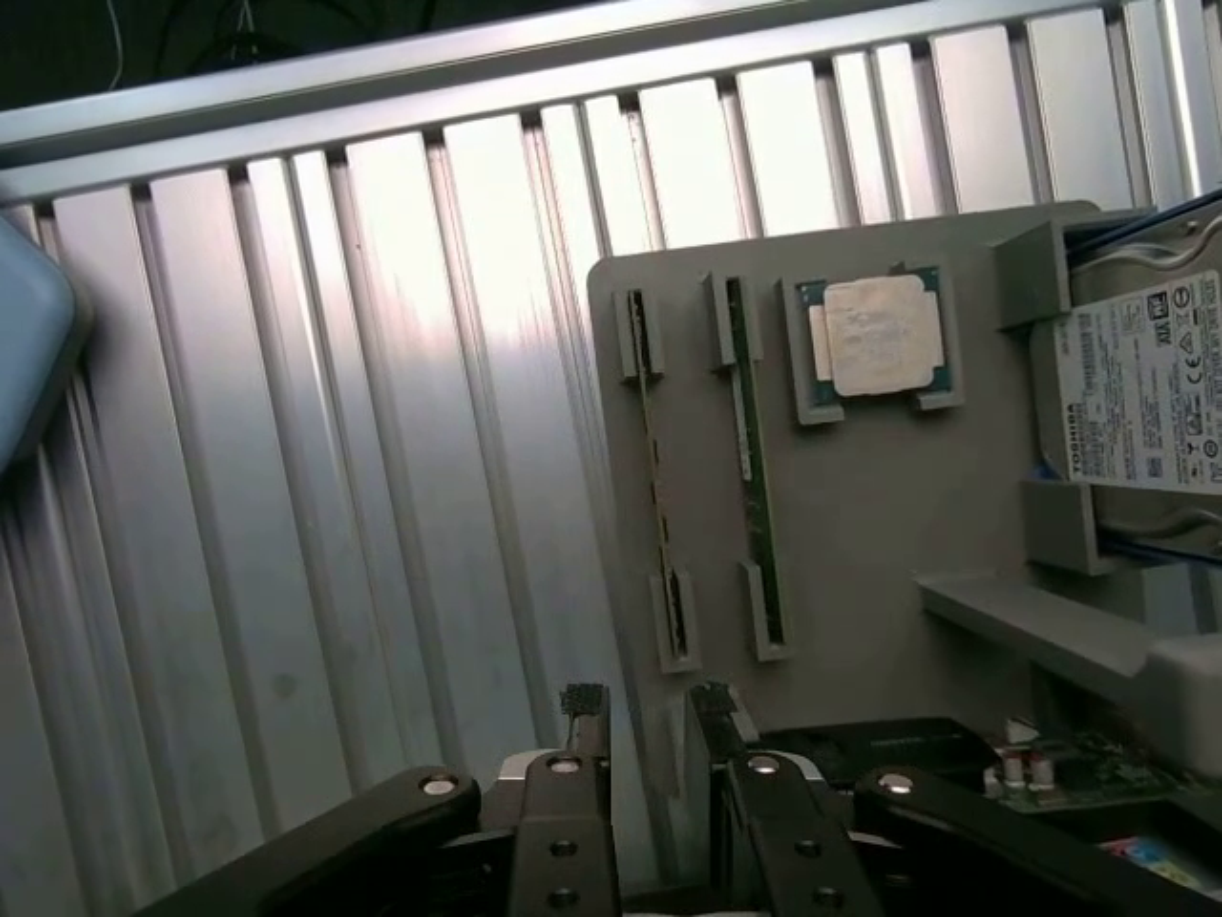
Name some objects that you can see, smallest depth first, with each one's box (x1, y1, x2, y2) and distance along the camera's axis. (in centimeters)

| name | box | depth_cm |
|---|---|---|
| black plastic part | [727, 755, 884, 917] | 8.1 |
| black plastic part | [504, 753, 621, 917] | 8.2 |
| black plastic part | [139, 768, 481, 917] | 8.4 |
| black plastic part | [855, 768, 1222, 917] | 8.5 |
| gray plastic holder | [916, 571, 1222, 778] | 16.8 |
| green circuit board | [997, 734, 1222, 812] | 23.7 |
| black plastic part | [758, 718, 999, 793] | 24.3 |
| gray plastic holder | [995, 210, 1146, 331] | 27.1 |
| gray plastic holder | [615, 290, 664, 382] | 27.3 |
| gray plastic holder | [1020, 480, 1119, 577] | 27.5 |
| gray plastic holder | [649, 569, 701, 674] | 27.8 |
| green RAM stick | [630, 290, 691, 663] | 27.9 |
| green circuit board | [726, 277, 789, 646] | 28.5 |
| gray plastic holder | [775, 258, 966, 426] | 28.6 |

